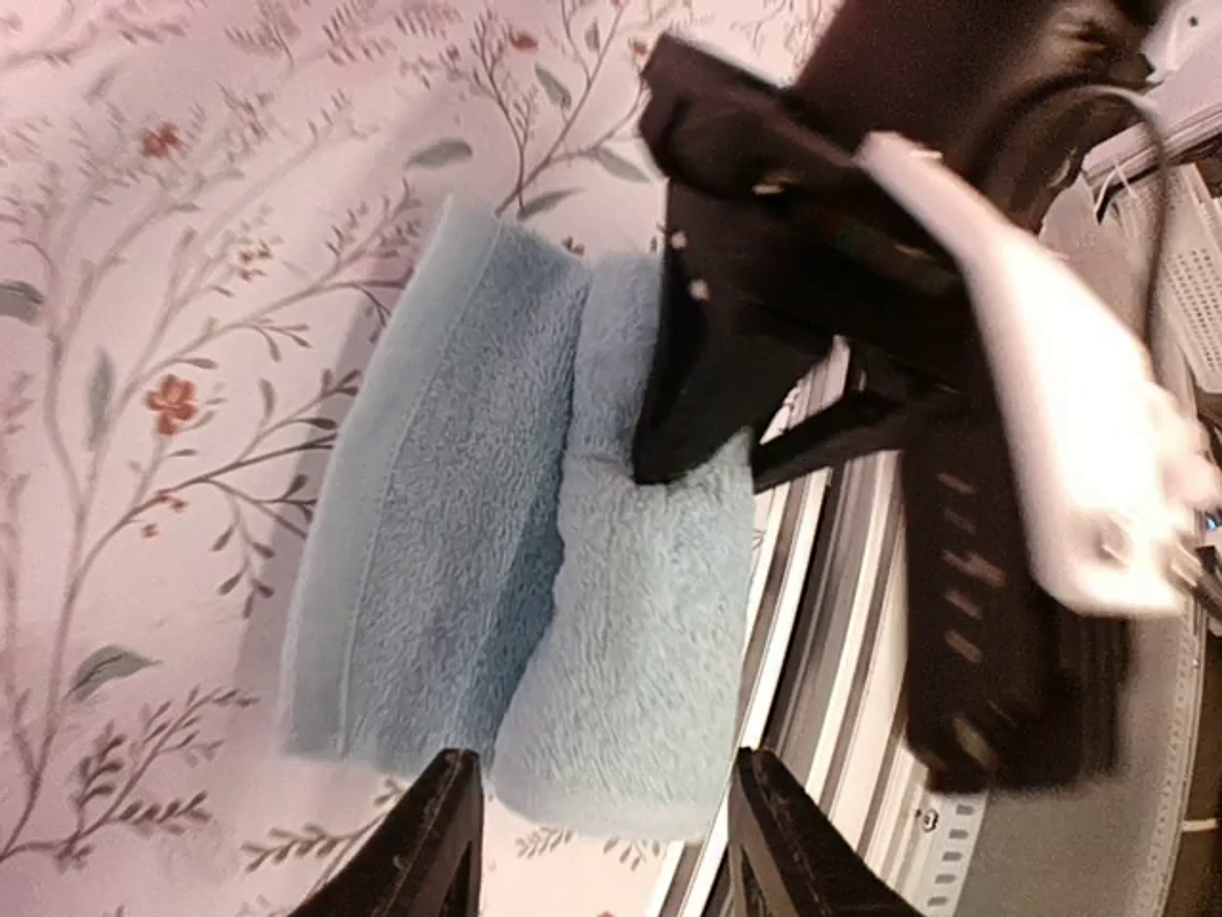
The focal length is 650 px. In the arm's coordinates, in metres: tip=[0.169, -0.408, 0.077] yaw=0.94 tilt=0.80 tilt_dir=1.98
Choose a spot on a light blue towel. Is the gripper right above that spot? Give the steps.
Light blue towel: pixel (468, 501)
Where the gripper would land: (510, 727)
Error right in the picture ~ -0.002 m
Error up in the picture ~ 0.054 m
Picture right, in the arm's axes = (cos(yaw), sin(yaw)) = (cos(0.94), sin(0.94)) = (0.590, 0.808)
Picture up, in the arm's axes = (-sin(yaw), cos(yaw)) = (-0.808, 0.590)
Move = error right * picture right + error up * picture up = -0.002 * (0.590, 0.808) + 0.054 * (-0.808, 0.590) = (-0.045, 0.030) m
Target = tip + move = (0.169, -0.408) + (-0.045, 0.030) = (0.124, -0.378) m
Distance to move = sqrt((-0.045)**2 + 0.030**2) = 0.054 m
Lined up (within 0.02 m)? 0.054 >= 0.02, so no
